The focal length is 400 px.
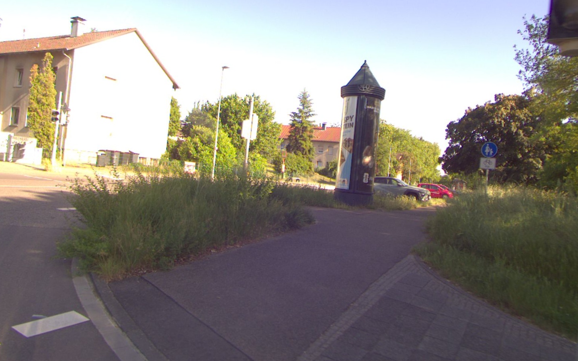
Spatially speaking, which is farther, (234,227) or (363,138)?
(363,138)

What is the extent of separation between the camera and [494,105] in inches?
1712

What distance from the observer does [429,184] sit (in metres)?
39.4

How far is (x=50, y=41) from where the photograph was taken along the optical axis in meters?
31.7

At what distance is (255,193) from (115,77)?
83.3 ft

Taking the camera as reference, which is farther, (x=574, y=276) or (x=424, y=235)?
(x=424, y=235)

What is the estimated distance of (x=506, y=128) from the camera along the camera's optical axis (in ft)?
131

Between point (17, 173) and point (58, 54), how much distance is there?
13476 millimetres

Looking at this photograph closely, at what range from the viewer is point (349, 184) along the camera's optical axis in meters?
14.8

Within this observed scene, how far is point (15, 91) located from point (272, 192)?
29613mm

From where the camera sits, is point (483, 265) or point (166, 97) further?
point (166, 97)

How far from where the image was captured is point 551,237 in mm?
6321

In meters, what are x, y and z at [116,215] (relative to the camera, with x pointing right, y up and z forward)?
(-2.48, -0.48, 5.73)

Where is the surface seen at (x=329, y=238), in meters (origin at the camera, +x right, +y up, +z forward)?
(0.74, -1.00, 7.18)

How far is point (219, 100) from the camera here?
38.3m

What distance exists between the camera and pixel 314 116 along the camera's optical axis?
53.8 m

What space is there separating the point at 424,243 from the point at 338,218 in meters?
3.31

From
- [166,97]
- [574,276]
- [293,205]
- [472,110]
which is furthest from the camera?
[472,110]

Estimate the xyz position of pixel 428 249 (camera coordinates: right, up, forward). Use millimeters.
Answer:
(2294, -1085, 6554)

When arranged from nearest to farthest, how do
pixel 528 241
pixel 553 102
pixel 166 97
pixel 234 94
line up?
1. pixel 528 241
2. pixel 553 102
3. pixel 166 97
4. pixel 234 94

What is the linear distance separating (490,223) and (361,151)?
7.04m

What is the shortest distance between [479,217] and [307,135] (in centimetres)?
4592

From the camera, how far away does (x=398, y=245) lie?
23.3 ft
